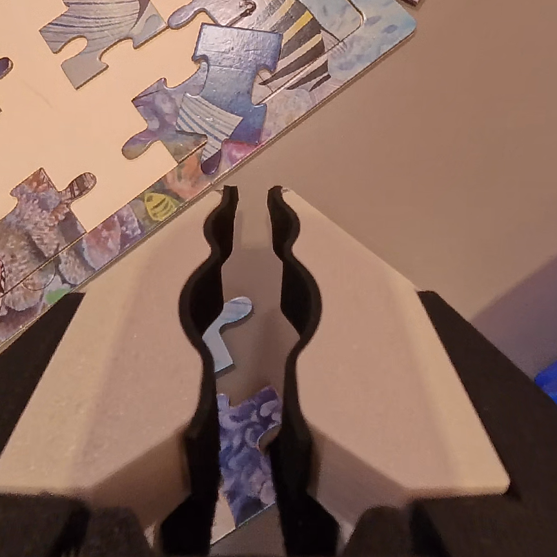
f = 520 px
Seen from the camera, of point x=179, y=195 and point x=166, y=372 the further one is point x=179, y=195.
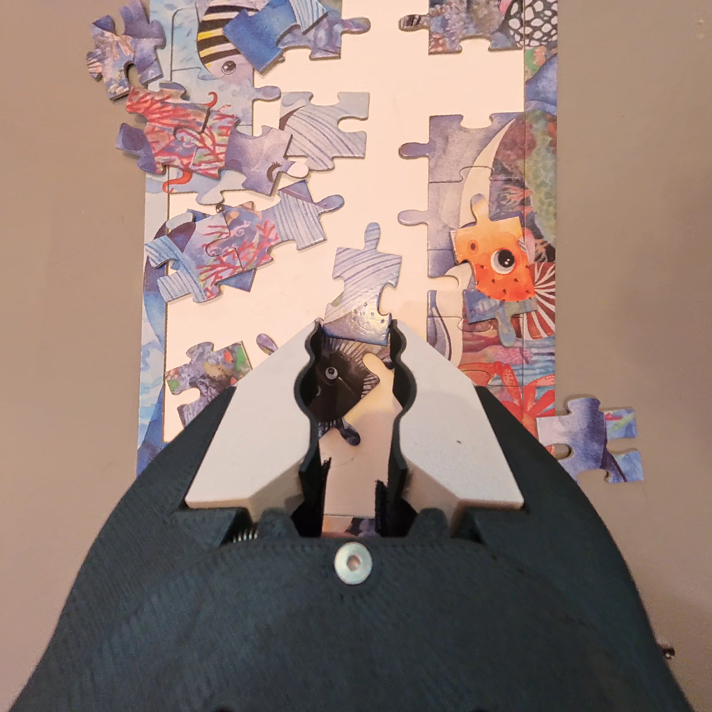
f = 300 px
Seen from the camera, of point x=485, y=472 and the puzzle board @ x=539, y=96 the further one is the puzzle board @ x=539, y=96.
